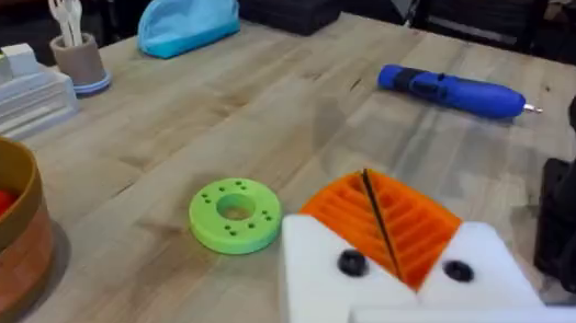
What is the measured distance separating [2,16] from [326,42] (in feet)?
8.67

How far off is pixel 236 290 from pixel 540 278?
0.27 metres

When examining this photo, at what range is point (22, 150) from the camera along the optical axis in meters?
0.29

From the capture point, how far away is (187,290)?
321 millimetres

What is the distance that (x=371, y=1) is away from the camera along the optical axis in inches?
72.57

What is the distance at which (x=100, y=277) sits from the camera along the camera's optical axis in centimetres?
32.3

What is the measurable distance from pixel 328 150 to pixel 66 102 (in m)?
0.34

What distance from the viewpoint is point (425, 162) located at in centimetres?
50.0

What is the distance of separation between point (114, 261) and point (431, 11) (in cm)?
165.6

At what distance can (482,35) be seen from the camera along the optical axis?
156.9cm

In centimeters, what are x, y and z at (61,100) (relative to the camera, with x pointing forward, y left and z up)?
(49.8, 29.1, 7.9)

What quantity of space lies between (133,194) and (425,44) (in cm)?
66.9

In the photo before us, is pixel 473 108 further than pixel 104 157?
Yes

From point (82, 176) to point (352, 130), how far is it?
0.34 meters

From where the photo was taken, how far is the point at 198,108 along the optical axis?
1.819ft

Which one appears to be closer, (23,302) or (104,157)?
(23,302)

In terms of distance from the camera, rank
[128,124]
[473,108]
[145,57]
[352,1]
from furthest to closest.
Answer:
[352,1] > [145,57] > [473,108] > [128,124]

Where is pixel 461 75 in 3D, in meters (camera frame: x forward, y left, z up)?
(0.723, -0.302, 0.152)

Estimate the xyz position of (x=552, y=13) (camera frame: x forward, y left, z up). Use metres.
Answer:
(1.552, -0.977, 0.548)

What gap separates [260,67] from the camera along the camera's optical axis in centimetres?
68.1

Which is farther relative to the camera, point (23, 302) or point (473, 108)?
point (473, 108)

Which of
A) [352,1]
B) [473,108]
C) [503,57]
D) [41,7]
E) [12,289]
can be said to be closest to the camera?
[12,289]

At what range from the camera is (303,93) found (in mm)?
617
